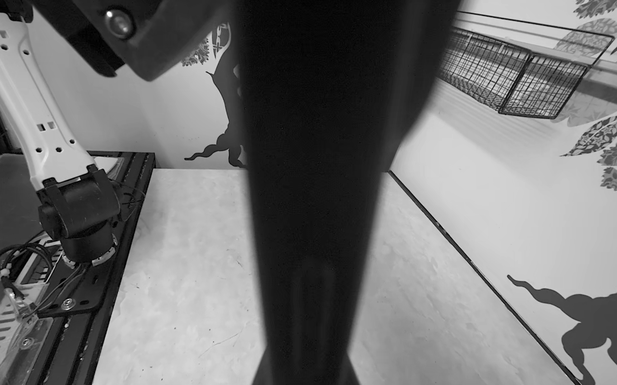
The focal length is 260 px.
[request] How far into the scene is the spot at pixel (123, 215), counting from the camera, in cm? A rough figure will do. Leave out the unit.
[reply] 50
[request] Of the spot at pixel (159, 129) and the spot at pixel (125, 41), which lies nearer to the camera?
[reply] spot at pixel (125, 41)
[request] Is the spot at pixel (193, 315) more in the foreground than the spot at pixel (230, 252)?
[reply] yes
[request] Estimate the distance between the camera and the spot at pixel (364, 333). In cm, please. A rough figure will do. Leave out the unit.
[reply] 44
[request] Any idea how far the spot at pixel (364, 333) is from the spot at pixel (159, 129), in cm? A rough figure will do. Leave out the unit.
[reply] 64
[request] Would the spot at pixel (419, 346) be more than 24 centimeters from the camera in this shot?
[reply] yes
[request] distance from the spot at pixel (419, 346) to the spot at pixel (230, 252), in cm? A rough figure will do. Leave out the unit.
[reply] 36
